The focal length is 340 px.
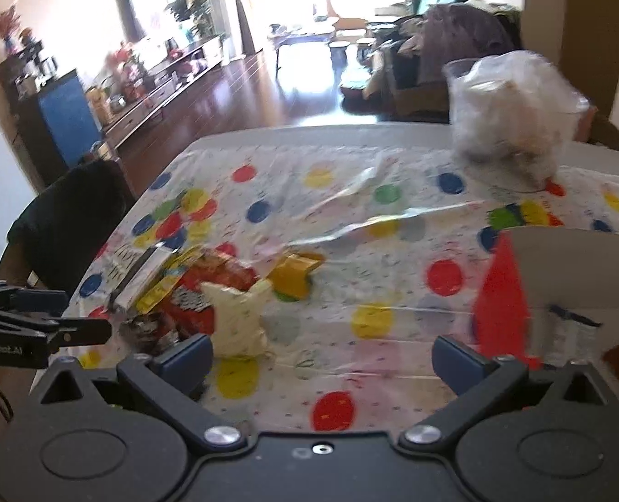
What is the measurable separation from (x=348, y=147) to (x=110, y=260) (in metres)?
0.431

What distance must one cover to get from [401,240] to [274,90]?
3.187m

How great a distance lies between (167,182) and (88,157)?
1.909 meters

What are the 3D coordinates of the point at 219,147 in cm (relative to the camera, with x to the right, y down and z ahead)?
(-18.0, -20.6, 64.0)

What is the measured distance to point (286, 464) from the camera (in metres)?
0.049

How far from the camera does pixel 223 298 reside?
0.306m

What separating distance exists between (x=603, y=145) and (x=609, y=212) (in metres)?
0.390

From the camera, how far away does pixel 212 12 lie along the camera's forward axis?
3590 mm

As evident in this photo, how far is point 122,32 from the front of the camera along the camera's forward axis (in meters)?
2.472

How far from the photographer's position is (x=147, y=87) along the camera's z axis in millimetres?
2666

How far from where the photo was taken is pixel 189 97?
132.62 inches

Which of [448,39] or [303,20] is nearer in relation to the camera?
[448,39]

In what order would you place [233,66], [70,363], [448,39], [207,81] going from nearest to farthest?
[70,363], [448,39], [207,81], [233,66]

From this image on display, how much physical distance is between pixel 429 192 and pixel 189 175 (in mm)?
409

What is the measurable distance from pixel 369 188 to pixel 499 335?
29.9 cm

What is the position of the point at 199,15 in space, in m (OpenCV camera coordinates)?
(-1.465, -3.067, 3.500)

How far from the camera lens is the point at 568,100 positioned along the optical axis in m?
0.348

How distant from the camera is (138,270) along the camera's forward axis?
397 millimetres

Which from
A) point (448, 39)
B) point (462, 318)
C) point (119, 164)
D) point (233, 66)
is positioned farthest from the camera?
point (233, 66)

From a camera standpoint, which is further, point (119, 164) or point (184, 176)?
point (119, 164)

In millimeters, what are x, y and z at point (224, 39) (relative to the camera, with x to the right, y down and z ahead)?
(-1189, -2895, 3930)

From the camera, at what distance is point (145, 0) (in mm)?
2608
